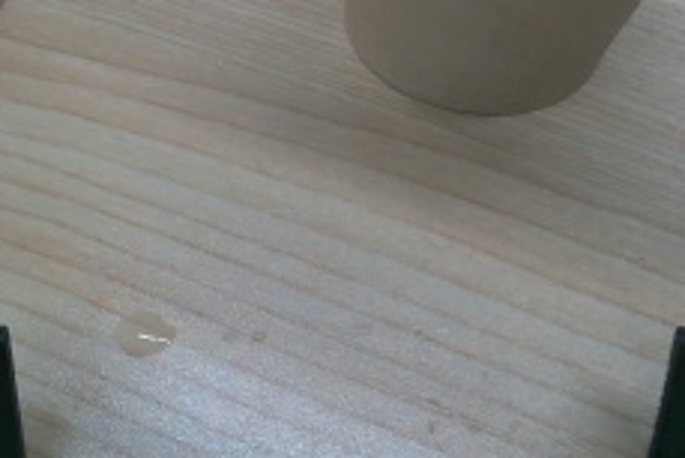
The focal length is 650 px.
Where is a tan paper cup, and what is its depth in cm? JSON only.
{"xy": [483, 25], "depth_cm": 10.8}
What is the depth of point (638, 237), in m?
0.12
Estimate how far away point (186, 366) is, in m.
0.11
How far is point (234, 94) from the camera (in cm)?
13.1
